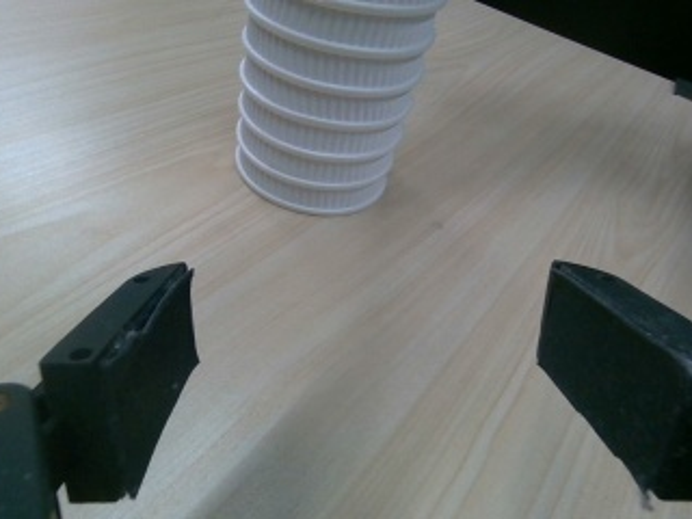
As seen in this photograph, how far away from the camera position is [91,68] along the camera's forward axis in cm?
27.2

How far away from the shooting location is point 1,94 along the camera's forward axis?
234 millimetres

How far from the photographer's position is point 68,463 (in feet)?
0.213

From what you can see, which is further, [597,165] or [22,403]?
[597,165]

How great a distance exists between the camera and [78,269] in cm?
17.1

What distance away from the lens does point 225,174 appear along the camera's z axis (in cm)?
22.8

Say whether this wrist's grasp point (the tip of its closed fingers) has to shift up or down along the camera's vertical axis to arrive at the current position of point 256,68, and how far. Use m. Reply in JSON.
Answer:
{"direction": "up", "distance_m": 0.085}

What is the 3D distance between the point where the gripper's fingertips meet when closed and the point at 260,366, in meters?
0.064

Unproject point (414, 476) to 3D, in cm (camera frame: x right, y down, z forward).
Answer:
(2.1, 6.7, 14.4)

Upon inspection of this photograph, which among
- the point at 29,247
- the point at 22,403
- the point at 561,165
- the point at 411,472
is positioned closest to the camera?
the point at 22,403

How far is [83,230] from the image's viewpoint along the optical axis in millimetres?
184

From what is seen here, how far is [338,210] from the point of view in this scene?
22.0cm

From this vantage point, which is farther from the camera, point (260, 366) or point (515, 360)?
point (515, 360)

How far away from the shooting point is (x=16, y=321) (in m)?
0.151

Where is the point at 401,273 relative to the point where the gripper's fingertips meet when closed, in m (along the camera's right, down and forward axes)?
(0.020, -0.001, 0.091)

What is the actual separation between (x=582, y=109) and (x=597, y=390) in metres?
0.359

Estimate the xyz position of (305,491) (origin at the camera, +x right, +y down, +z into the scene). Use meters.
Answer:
(-0.012, 0.067, 0.134)

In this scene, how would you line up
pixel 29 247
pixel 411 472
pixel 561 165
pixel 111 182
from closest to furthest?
1. pixel 411 472
2. pixel 29 247
3. pixel 111 182
4. pixel 561 165

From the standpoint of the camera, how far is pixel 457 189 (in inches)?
10.28

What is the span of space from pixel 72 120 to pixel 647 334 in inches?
10.17

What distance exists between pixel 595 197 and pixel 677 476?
248 millimetres

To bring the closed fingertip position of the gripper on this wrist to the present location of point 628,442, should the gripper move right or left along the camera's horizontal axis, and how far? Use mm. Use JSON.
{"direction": "right", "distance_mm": 40}

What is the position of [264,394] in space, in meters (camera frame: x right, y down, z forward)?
(-0.027, 0.044, 0.153)

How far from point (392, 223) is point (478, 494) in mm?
123

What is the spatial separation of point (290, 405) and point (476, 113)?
259 millimetres

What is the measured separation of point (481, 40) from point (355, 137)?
1.052 feet

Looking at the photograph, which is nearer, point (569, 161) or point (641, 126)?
point (569, 161)
